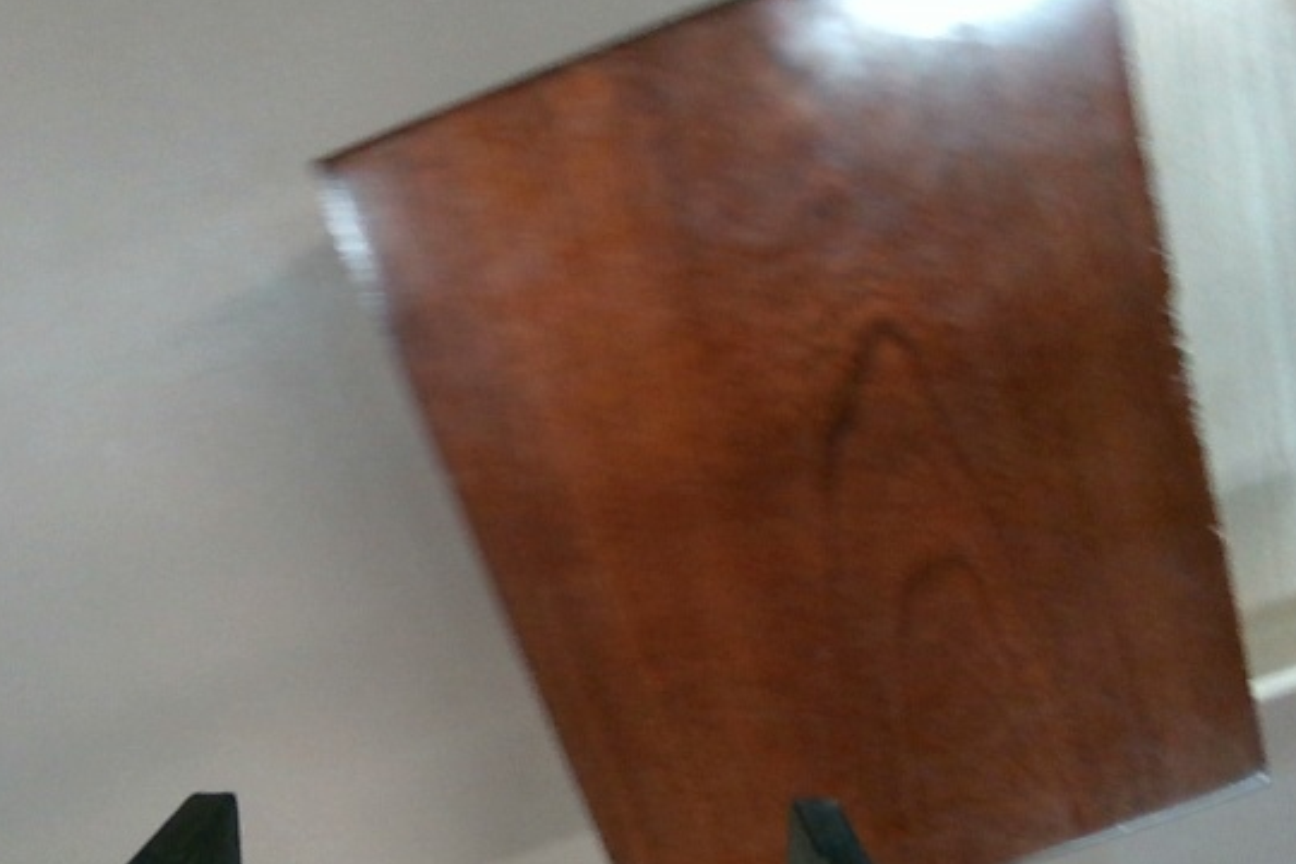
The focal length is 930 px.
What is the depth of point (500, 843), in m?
0.613
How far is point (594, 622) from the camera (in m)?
0.343
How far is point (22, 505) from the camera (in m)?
0.547
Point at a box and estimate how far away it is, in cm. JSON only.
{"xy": [829, 414], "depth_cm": 32.3}
